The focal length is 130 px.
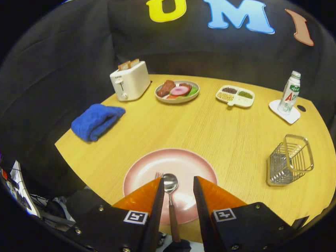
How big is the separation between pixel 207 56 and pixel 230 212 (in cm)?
76.1

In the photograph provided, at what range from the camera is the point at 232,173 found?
0.763 ft

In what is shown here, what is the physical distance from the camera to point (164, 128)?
38.5 centimetres

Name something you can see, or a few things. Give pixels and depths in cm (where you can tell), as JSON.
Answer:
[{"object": "spoon", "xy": [169, 189], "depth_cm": 22.7}, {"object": "blue cloth", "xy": [96, 121], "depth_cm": 37.5}, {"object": "divided snack tray", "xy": [235, 95], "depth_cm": 46.7}, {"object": "white toaster", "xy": [129, 81], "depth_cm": 48.3}, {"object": "pink plate", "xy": [175, 162], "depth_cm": 27.9}, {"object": "fork", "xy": [158, 175]}]

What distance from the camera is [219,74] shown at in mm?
645

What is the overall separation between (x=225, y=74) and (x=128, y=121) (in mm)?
584

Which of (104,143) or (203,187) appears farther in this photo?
(104,143)

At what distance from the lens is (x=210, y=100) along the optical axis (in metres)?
0.485

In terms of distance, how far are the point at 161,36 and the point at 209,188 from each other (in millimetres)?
870

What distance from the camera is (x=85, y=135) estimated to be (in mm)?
356

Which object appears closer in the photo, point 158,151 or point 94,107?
point 158,151

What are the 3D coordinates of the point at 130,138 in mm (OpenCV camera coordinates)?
(-112, 41, 373)

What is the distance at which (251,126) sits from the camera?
33.4cm

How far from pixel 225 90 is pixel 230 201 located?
0.540 m

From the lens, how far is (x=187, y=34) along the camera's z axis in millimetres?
542

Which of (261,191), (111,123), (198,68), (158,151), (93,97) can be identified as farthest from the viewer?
(93,97)

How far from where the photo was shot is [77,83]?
28.88 inches

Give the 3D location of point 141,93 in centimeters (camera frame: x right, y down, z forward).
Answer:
(-12.3, -16.9, 57.6)
